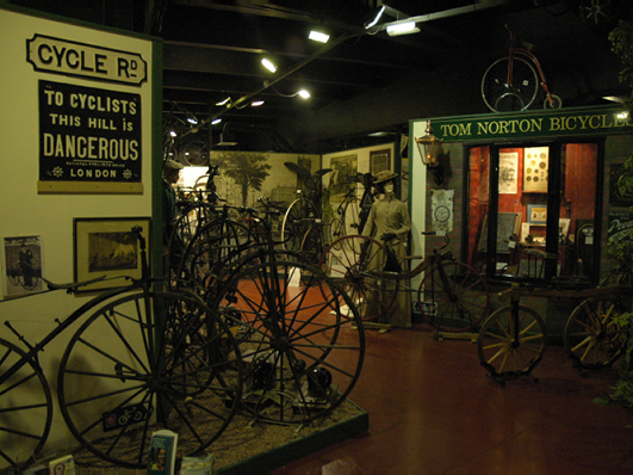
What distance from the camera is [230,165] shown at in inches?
404

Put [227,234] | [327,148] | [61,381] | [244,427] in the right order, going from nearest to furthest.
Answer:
[61,381]
[244,427]
[227,234]
[327,148]

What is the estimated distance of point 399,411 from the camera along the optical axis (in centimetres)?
382

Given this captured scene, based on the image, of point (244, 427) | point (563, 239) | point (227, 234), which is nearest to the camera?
point (244, 427)

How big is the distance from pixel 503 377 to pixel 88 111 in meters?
3.92

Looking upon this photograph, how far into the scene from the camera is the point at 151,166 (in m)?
3.21

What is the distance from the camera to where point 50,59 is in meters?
2.81

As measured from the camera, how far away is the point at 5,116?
2707 millimetres

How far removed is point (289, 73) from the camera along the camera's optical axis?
8295 mm

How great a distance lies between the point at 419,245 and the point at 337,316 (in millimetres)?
2969

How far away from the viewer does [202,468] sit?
2.55 metres

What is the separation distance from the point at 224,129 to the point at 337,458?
1097cm

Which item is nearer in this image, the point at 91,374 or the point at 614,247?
the point at 91,374

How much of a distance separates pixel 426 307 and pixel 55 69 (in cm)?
485

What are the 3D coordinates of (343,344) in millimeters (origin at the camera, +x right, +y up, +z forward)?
(317, -1224, 5553)

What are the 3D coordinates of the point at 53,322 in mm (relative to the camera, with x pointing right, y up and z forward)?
(-1547, -501, 2885)

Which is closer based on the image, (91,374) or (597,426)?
(91,374)

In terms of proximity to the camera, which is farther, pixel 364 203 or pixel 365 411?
pixel 364 203

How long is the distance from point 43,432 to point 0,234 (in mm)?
1131

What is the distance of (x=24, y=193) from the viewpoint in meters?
2.79

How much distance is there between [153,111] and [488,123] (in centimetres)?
406

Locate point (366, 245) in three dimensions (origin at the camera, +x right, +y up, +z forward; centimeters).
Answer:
(66, -10, 635)

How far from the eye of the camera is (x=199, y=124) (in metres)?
9.16
